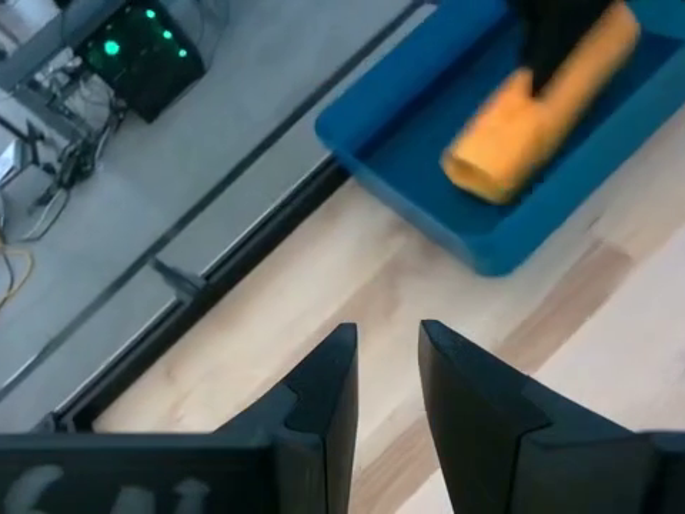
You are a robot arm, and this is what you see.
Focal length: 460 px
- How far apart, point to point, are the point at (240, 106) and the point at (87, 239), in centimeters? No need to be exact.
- Close to 93 centimeters.
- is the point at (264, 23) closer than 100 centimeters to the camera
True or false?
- false
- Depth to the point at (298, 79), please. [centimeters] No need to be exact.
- The depth is 207 centimeters.
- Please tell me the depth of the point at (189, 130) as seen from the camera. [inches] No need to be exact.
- Looks like 88 inches.
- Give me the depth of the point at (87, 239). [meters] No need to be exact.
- 2.11 meters from the camera.
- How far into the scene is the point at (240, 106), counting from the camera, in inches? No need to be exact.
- 85 inches.
